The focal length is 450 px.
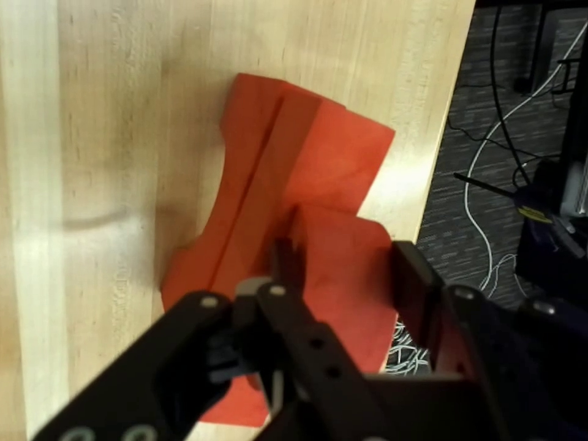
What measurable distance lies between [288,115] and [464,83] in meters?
1.644

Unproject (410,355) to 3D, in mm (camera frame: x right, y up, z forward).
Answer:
(518, -607, 2056)

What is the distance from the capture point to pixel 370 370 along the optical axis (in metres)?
0.161

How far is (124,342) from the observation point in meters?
0.292

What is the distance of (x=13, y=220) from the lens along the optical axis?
240 mm

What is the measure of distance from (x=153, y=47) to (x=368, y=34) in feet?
0.441

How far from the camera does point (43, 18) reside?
216mm

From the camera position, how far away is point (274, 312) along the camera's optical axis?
0.375 feet

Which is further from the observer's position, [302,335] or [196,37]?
[196,37]

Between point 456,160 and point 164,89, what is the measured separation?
167.3 centimetres

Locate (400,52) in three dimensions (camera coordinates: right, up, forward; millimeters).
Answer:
(70, 111, 302)

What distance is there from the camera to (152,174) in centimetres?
26.3

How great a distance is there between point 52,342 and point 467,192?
1799mm

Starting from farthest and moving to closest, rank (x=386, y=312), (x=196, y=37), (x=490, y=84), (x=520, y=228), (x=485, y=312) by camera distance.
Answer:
(x=520, y=228) > (x=490, y=84) > (x=196, y=37) > (x=386, y=312) > (x=485, y=312)

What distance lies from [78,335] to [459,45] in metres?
0.320

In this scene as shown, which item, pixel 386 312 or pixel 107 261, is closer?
pixel 386 312

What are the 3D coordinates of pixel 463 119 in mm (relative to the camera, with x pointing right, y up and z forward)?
(621, 374, 1702)

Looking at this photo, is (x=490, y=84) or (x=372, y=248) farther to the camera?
(x=490, y=84)

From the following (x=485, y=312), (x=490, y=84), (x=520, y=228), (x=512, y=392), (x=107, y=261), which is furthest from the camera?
(x=520, y=228)

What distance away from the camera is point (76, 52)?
227mm

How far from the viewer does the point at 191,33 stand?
0.807ft

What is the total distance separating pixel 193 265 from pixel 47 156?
3.90 inches

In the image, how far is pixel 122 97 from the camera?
0.797 feet
